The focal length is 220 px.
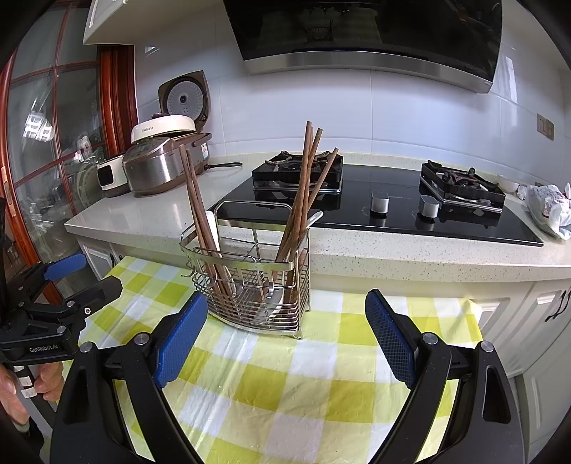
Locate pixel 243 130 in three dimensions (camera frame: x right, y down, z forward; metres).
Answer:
(-0.177, -0.438, 0.826)

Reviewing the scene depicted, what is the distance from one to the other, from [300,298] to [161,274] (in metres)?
0.338

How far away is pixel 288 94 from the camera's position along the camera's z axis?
27.92 inches

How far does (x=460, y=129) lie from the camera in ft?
1.903

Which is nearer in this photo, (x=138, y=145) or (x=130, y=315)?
(x=130, y=315)

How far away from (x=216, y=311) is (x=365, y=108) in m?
0.786

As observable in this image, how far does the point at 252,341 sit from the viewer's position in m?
0.290

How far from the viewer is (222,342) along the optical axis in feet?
0.944

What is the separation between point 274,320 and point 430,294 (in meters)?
0.269

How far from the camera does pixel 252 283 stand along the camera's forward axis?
23.9cm

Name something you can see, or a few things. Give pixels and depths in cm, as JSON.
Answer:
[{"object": "table", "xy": [285, 385], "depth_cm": 22.9}]

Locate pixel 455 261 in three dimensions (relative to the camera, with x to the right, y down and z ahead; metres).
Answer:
(0.249, 0.038, 0.254)

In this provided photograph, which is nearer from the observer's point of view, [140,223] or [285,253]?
[285,253]

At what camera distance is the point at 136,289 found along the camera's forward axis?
38.6cm

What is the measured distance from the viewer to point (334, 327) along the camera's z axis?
0.301m

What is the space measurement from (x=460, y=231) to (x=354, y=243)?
22.3cm

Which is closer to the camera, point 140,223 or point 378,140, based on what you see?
point 140,223

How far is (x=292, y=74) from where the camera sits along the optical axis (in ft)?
2.166
